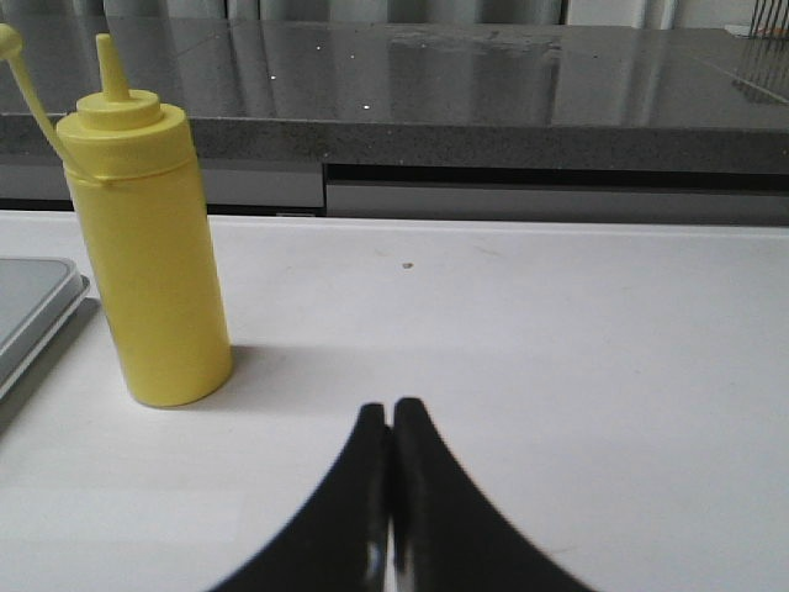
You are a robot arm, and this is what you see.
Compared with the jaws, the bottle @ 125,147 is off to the left.
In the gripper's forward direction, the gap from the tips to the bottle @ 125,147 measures 18 cm.
